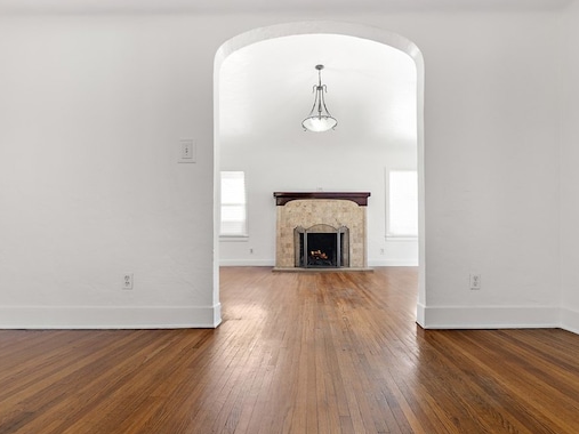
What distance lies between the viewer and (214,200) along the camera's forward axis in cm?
266

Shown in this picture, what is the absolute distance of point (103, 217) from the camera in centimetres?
269

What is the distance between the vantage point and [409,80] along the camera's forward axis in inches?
195

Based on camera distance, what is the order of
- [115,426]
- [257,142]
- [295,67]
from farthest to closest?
1. [257,142]
2. [295,67]
3. [115,426]

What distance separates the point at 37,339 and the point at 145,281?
0.68m

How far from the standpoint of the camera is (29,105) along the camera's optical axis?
2759 mm

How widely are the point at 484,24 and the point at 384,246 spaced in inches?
207

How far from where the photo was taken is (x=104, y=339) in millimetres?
2351

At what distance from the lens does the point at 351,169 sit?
744cm

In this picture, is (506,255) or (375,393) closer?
(375,393)

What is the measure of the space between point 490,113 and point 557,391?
1.83m

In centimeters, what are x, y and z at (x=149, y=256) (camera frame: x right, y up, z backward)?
(-97, -28, -265)

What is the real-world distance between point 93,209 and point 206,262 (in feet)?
2.86

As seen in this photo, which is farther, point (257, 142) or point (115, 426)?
point (257, 142)

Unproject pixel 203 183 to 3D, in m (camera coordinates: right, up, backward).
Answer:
(-0.59, 0.23, -2.64)

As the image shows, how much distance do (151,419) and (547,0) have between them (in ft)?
10.7

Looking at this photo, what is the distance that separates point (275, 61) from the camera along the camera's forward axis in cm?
459

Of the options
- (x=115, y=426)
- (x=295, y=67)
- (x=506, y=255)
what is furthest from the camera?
(x=295, y=67)

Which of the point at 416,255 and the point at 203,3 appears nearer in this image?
the point at 203,3

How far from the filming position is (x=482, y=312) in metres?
2.44

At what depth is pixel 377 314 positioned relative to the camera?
9.65ft

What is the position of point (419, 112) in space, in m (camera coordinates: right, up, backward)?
(0.97, 0.77, -2.70)

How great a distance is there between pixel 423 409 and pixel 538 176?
6.45 feet
